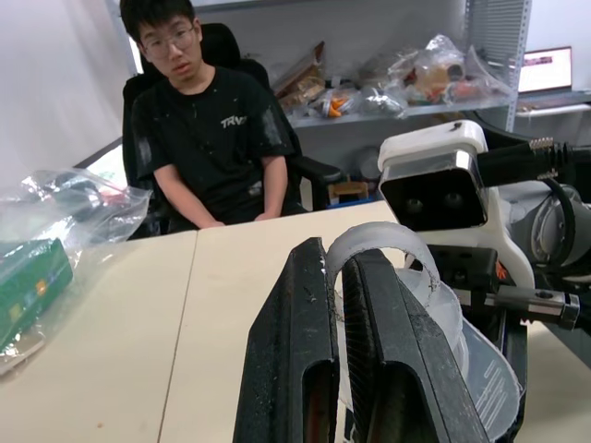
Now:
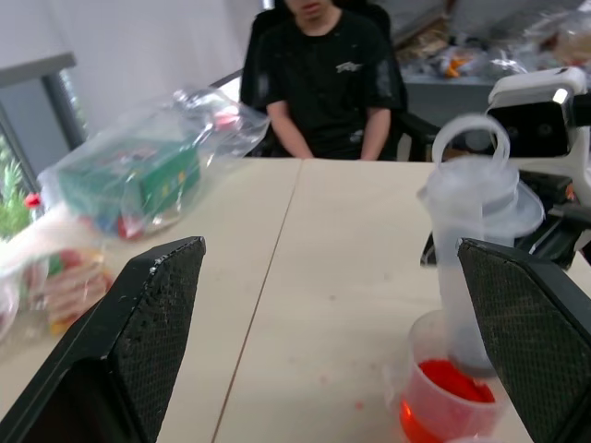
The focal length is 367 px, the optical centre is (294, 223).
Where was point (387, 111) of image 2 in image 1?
[281, 158]
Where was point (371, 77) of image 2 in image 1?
[258, 128]
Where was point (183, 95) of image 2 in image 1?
[34, 184]
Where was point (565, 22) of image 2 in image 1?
[418, 59]
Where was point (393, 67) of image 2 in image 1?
[279, 115]
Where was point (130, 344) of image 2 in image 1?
on the gripper
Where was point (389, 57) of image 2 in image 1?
[273, 106]
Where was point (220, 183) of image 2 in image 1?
[99, 280]
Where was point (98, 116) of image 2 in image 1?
out of view
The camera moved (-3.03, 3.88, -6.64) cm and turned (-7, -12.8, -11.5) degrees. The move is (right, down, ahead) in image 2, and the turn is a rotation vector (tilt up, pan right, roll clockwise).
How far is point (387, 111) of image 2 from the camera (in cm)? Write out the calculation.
Same point in image 1: (281, 158)
Lens distortion: small
Corrected for the turn = (281, 158) rotated by (7, 12.8, 11.5) degrees = (383, 116)
Shift in y = 116 - 111 = 5 px, too small to triangulate
Estimated depth ≈ 106.3 cm
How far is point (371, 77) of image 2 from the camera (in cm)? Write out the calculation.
Same point in image 1: (258, 128)
Lens distortion: small
Corrected for the turn = (258, 128) rotated by (7, 12.8, 11.5) degrees = (366, 80)
Shift in x = 366 - 371 = -5 px, too small to triangulate
Estimated depth ≈ 101.9 cm
